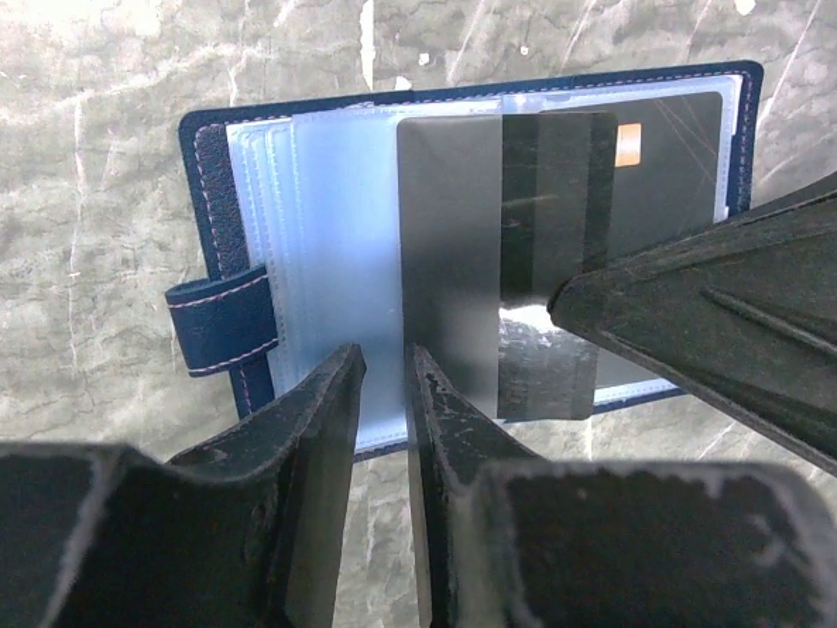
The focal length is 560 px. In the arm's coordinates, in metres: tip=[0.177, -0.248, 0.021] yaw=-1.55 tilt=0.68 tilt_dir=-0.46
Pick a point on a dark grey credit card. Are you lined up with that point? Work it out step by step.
Dark grey credit card: at (446, 261)
Going straight down, the gripper lands at: (393, 348)
Error right in the image ≈ 0.015 m
Error up in the image ≈ 0.025 m
Image right, in the arm's axes = (cos(yaw), sin(yaw)) = (cos(-1.55), sin(-1.55)) = (0.021, -1.000)
Image up, in the arm's axes = (-sin(yaw), cos(yaw)) = (1.000, 0.021)
Move = error right · image right + error up · image up = 0.015 · (0.021, -1.000) + 0.025 · (1.000, 0.021) = (0.025, -0.014) m
Goal = tip + move = (0.177, -0.248) + (0.025, -0.014) = (0.202, -0.262) m
Length of the move = √(0.025² + (-0.014)²) = 0.029 m
Lined up (within 0.02 m)? 0.029 ≥ 0.02, so no
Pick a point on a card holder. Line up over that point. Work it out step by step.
Card holder: at (305, 205)
Going straight down, the gripper lands at: (393, 348)
Error right in the image ≈ -0.024 m
Error up in the image ≈ 0.042 m
Image right, in the arm's axes = (cos(yaw), sin(yaw)) = (cos(-1.55), sin(-1.55)) = (0.021, -1.000)
Image up, in the arm's axes = (-sin(yaw), cos(yaw)) = (1.000, 0.021)
Move = error right · image right + error up · image up = -0.024 · (0.021, -1.000) + 0.042 · (1.000, 0.021) = (0.041, 0.025) m
Goal = tip + move = (0.177, -0.248) + (0.041, 0.025) = (0.218, -0.223) m
Length of the move = √(0.041² + 0.025²) = 0.048 m
Already lined up (within 0.02 m)? 0.048 ≥ 0.02, so no
